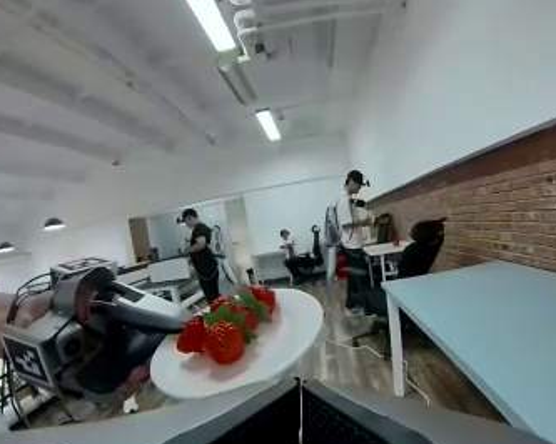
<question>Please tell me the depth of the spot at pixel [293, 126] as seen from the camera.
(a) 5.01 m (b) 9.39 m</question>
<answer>(a)</answer>
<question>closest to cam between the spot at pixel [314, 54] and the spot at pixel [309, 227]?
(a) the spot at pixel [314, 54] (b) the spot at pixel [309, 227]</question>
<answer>(a)</answer>
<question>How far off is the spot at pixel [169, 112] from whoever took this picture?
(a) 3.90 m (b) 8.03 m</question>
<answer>(a)</answer>
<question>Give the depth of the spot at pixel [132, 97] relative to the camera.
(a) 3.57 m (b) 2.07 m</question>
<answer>(a)</answer>
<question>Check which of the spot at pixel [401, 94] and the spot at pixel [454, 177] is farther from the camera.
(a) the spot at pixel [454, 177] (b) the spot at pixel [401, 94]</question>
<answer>(b)</answer>
